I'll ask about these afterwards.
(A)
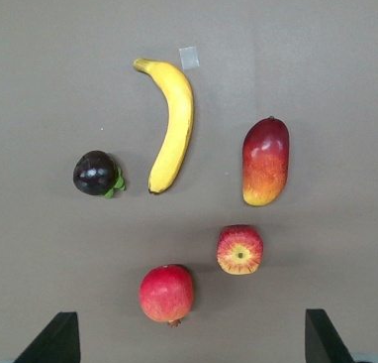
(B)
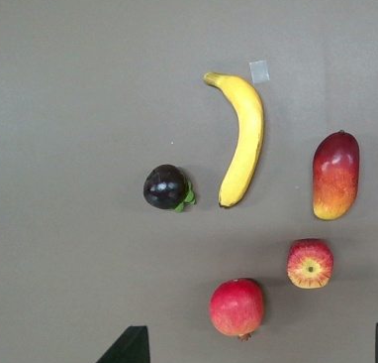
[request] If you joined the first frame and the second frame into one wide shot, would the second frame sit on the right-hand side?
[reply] no
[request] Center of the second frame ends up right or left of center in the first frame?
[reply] left
